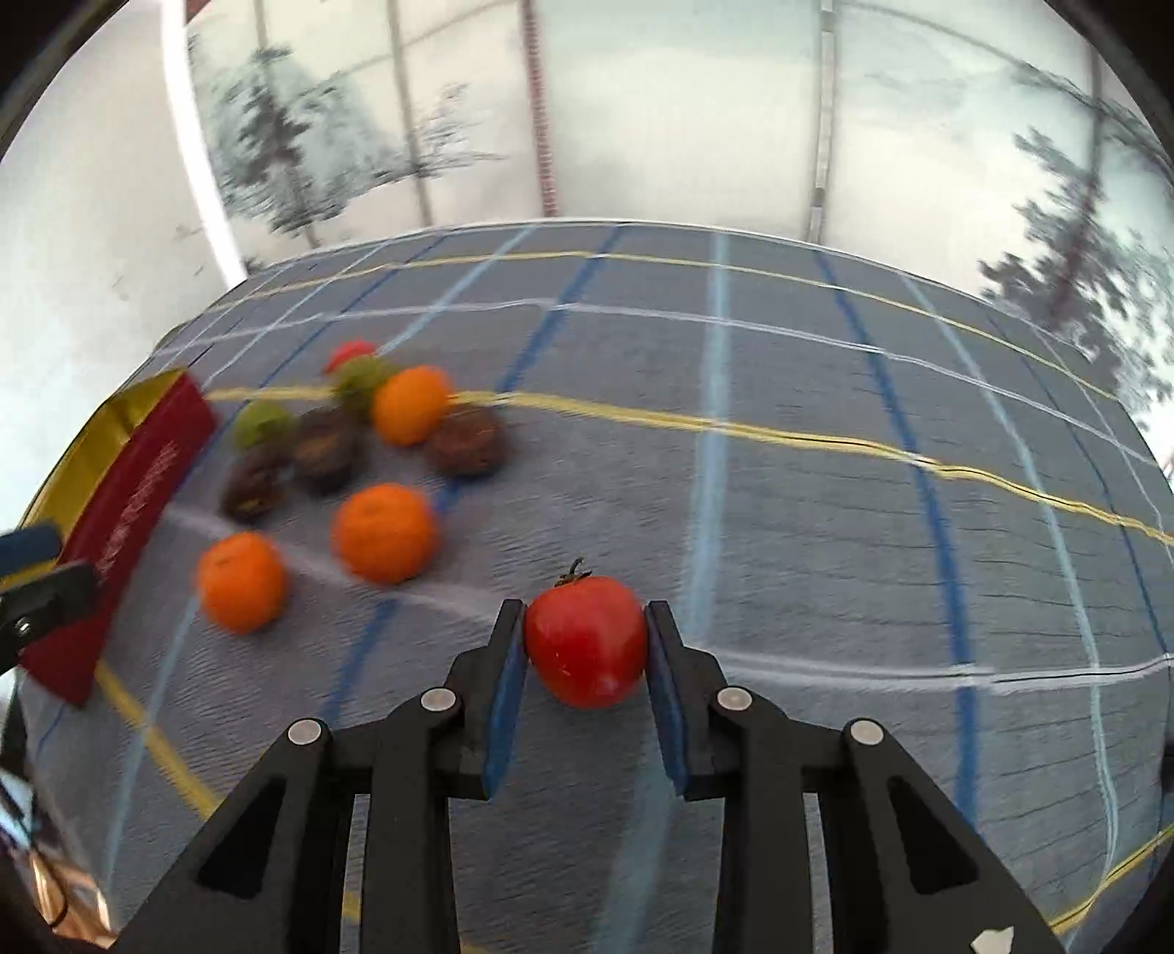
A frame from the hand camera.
**Tell me how wide the red tomato at pixel column 585, row 627 is. Use a full sentence.**
The breadth of the red tomato at pixel column 585, row 627 is about 31 mm.

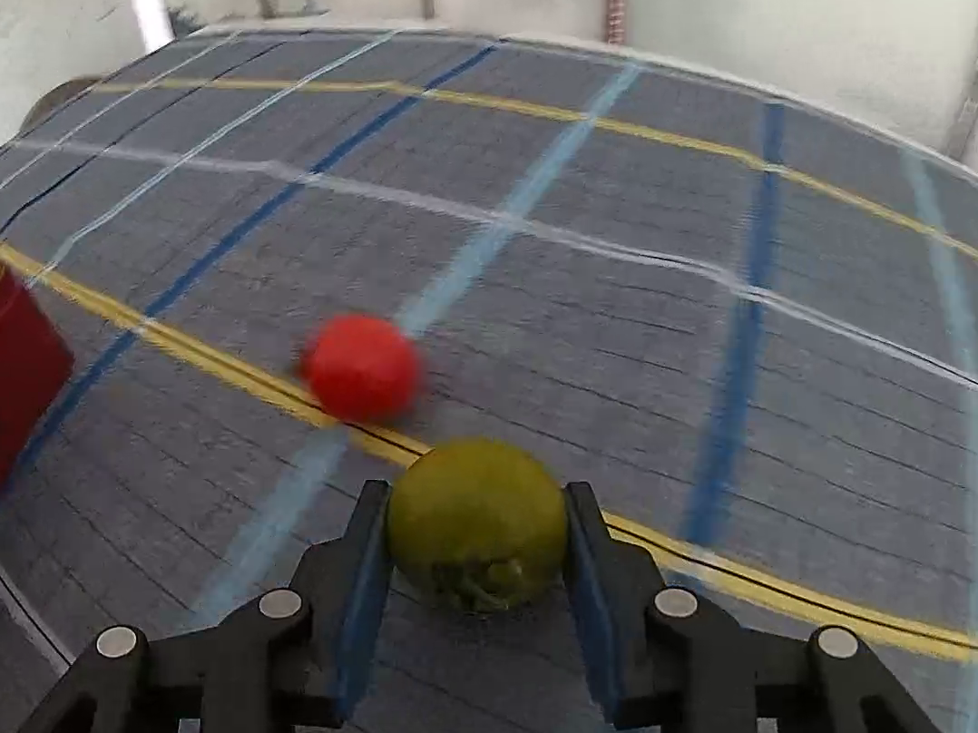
**Tell me how wide the green fruit is. Use a full sentence.**
The breadth of the green fruit is about 34 mm.

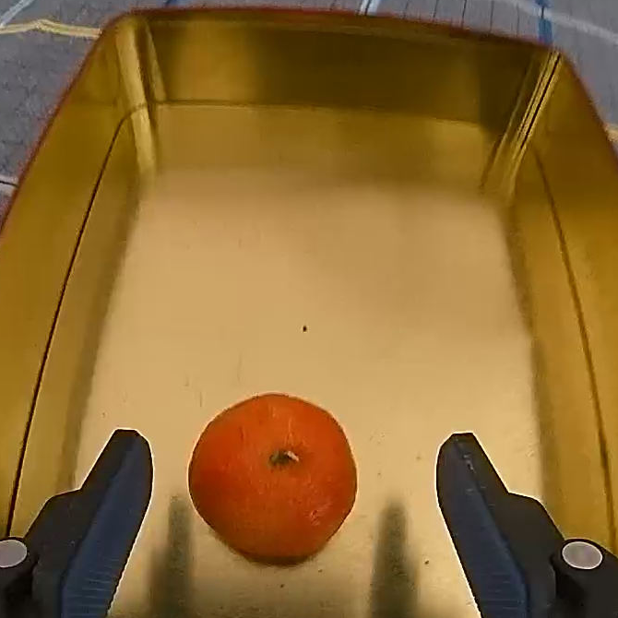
**Tell me how wide the orange at pixel column 270, row 474 is. Use a full sentence.**
The breadth of the orange at pixel column 270, row 474 is about 39 mm.

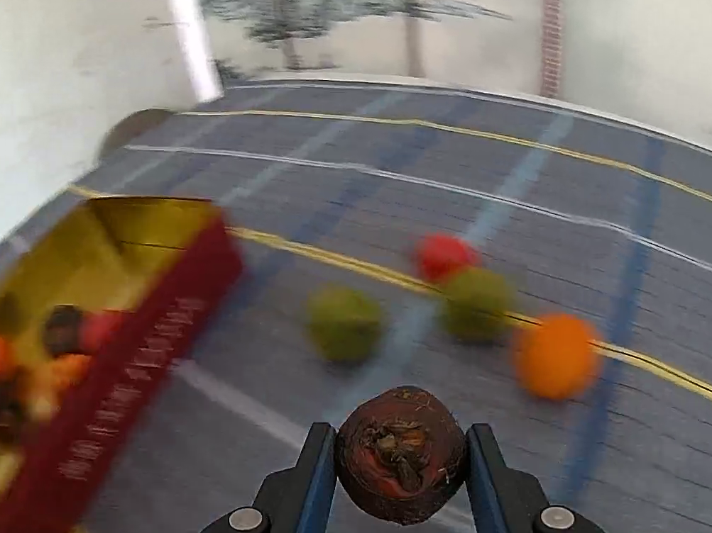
**Tell me how wide the brown fruit at pixel column 400, row 449 is. Use a full sentence.**
The breadth of the brown fruit at pixel column 400, row 449 is about 34 mm.

